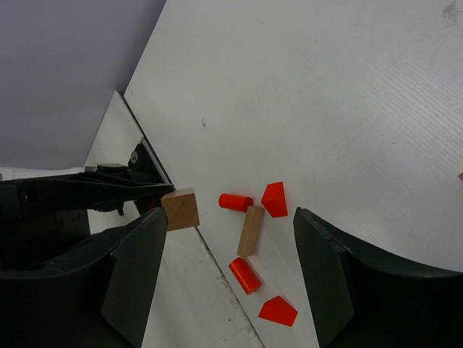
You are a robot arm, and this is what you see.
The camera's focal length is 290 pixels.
camera frame is x right, y down, z forward. where is the red cylinder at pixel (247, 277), in mm?
(26, 151, 411)
